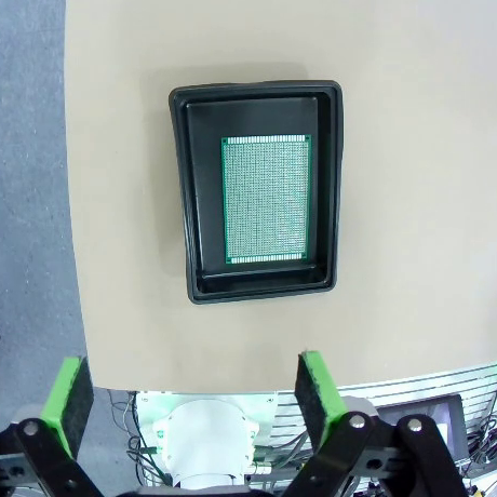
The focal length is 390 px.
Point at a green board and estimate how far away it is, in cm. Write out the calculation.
Position in the image: (266, 170)
Endpoints: (266, 136), (270, 261)
Span in the image = √((270 - 266)² + (261 - 136)²) = 125 px
Real span ≈ 11.9 cm
Distance = focal length · real span / span in the image = 390 · 11.9 / 125 = 37.1 cm
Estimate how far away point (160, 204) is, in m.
0.353
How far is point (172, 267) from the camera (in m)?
0.378
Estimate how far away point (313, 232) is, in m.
0.360
